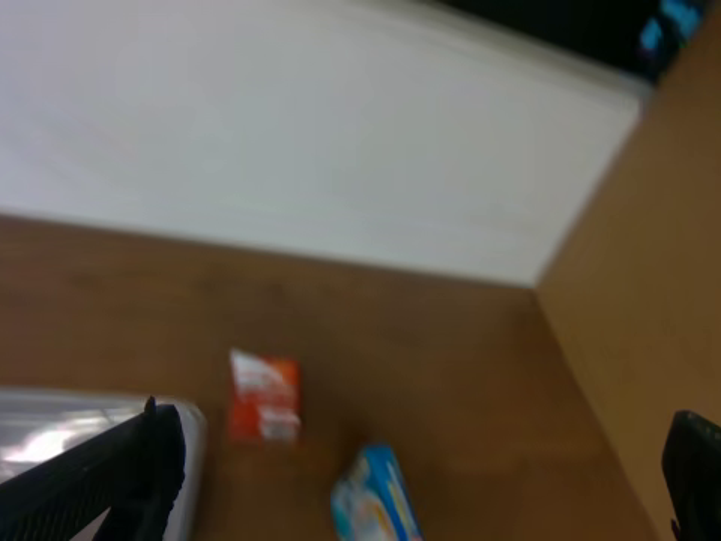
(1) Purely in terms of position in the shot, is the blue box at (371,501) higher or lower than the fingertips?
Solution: Lower
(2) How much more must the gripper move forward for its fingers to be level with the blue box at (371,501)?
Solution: Around 22.5cm
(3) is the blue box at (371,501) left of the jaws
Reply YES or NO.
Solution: YES
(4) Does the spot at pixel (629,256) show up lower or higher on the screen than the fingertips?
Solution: Higher
